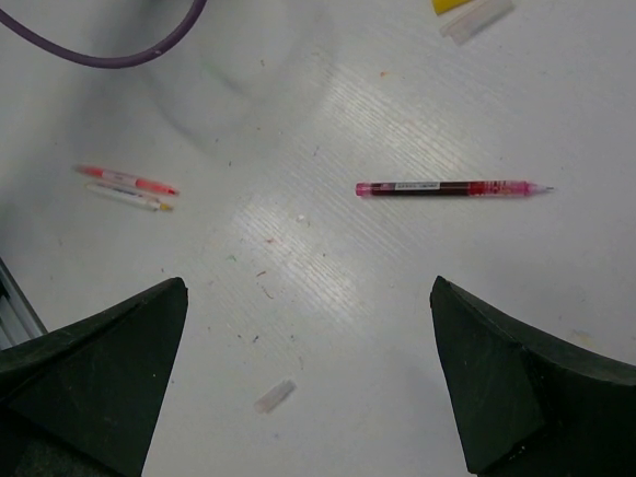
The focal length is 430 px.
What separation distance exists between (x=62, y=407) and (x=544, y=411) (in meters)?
0.087

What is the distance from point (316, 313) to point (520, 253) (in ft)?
0.478

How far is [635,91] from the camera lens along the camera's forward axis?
240 millimetres

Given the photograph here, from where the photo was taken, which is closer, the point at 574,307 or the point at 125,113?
the point at 574,307

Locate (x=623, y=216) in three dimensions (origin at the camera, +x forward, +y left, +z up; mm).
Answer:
(240, -173, 13)

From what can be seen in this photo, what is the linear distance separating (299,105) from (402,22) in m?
0.096

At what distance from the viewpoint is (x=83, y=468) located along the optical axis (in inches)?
3.48

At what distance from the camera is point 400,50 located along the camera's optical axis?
30.4cm

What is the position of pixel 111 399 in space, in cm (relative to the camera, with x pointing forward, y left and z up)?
(9.9, 4.8, -3.7)

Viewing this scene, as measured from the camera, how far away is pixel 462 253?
10.93 inches

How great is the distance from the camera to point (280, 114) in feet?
1.133

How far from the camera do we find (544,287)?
255mm

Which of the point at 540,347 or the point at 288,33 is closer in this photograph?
the point at 540,347

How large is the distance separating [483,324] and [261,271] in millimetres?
259

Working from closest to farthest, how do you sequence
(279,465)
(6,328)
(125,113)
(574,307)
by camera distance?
1. (574,307)
2. (279,465)
3. (125,113)
4. (6,328)

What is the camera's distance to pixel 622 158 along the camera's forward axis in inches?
9.51

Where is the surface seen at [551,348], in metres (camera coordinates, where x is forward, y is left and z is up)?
(0.085, -0.047, -0.022)

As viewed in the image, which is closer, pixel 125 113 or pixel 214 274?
pixel 214 274

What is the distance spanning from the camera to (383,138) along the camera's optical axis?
12.04 inches

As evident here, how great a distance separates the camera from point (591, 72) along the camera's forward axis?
250 mm

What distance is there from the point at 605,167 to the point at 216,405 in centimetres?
32.8

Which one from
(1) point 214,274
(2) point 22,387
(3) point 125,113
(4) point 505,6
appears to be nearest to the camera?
(2) point 22,387

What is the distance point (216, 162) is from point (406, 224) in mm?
176
